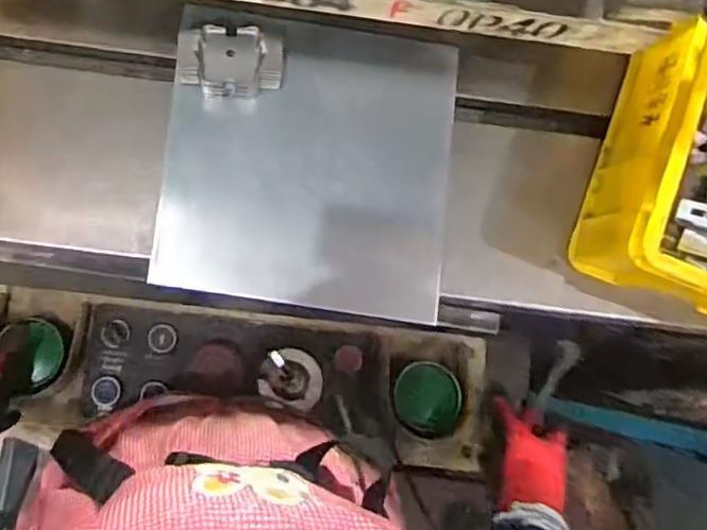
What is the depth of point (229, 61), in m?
0.585
